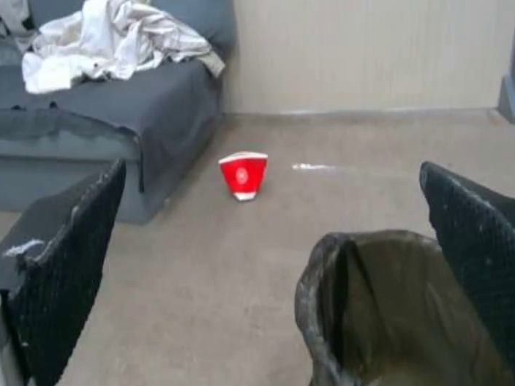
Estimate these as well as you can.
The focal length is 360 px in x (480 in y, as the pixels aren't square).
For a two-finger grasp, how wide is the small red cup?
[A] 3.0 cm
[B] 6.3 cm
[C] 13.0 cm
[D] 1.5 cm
C
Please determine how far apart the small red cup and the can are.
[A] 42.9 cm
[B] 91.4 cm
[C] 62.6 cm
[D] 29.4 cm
C
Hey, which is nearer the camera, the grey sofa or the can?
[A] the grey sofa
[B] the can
B
